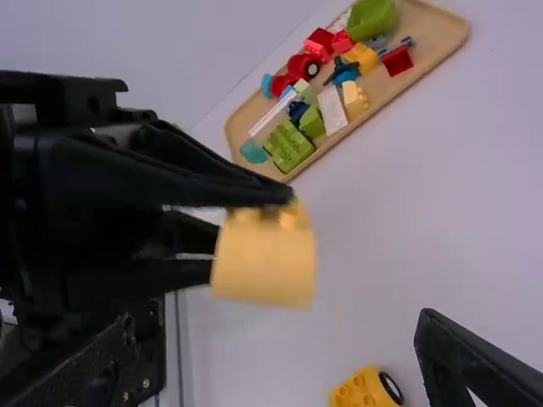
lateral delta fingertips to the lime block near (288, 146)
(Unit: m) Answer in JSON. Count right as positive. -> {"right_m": 0.020}
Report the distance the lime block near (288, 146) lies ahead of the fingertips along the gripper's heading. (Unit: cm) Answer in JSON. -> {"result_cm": 41.5}
